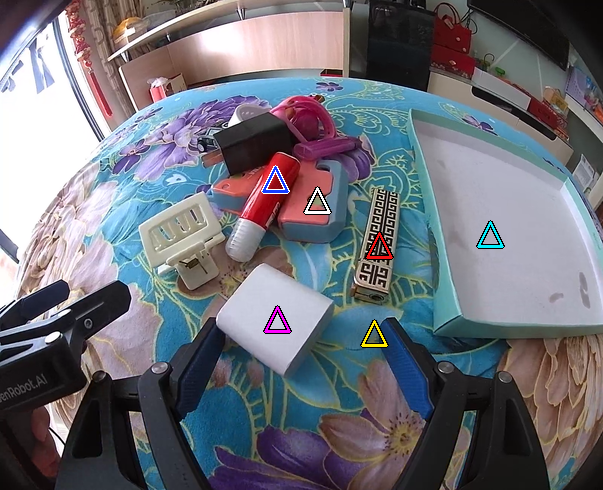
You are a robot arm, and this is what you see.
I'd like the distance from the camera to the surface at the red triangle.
The scene depth at the surface at the red triangle is 12.6 cm.
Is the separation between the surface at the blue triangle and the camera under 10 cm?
Nope
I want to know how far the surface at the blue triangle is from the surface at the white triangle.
The segment joining the surface at the blue triangle and the surface at the white triangle has a length of 3.0 cm.
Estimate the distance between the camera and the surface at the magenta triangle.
The estimated depth of the surface at the magenta triangle from the camera is 9.8 cm.
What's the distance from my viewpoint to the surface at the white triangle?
The distance from the camera to the surface at the white triangle is 14.5 cm.
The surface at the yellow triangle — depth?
The surface at the yellow triangle sits 11.4 cm from the camera.
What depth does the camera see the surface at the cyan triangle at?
In this image, the depth of the surface at the cyan triangle is roughly 13.8 cm.
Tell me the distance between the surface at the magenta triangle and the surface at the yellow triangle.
From the surface at the magenta triangle to the surface at the yellow triangle it is 5.3 cm.
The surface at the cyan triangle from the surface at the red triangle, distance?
The segment joining the surface at the cyan triangle and the surface at the red triangle has a length of 10.8 cm.
